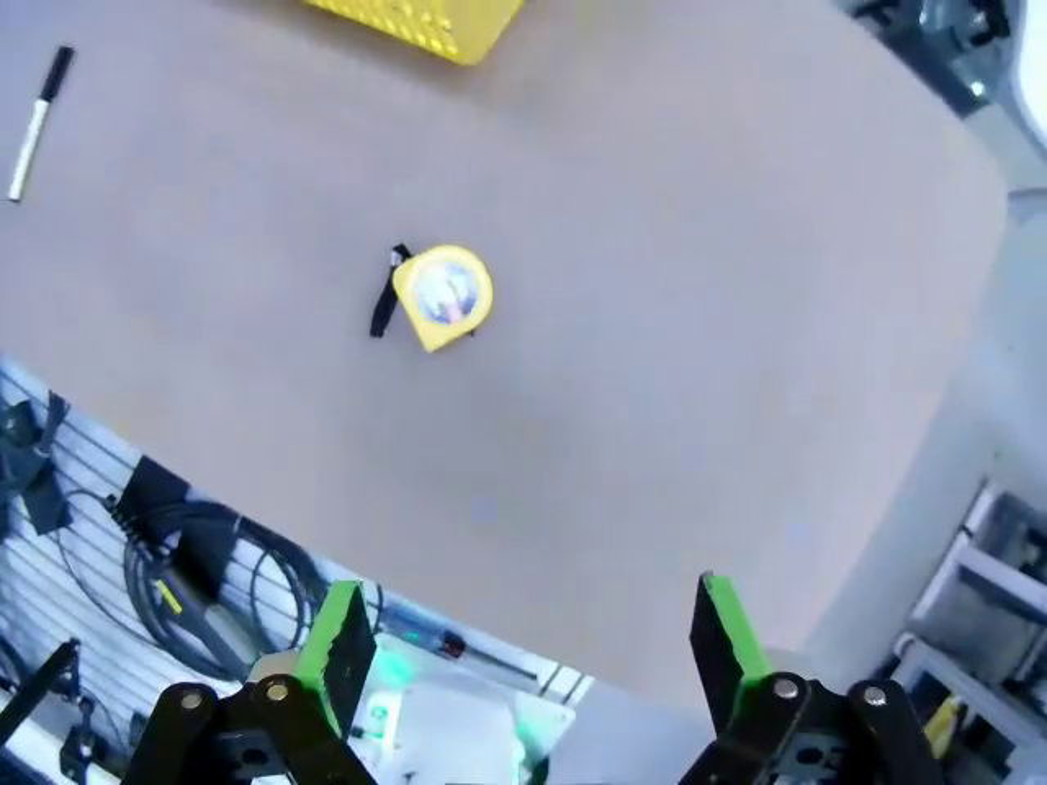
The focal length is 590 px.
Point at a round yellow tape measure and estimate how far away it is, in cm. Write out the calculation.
Pixel: (445, 293)
Endpoints: (425, 251), (468, 332)
Apparent size = √((468 - 425)² + (332 - 251)²) = 92 px
Physical size ≈ 5.9 cm
Depth = focal length × physical size / apparent size = 590 × 5.9 / 92 = 37.8 cm
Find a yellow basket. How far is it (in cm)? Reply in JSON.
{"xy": [460, 31], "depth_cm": 28.9}
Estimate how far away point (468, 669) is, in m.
0.578
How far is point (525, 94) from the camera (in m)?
0.368
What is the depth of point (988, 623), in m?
1.641
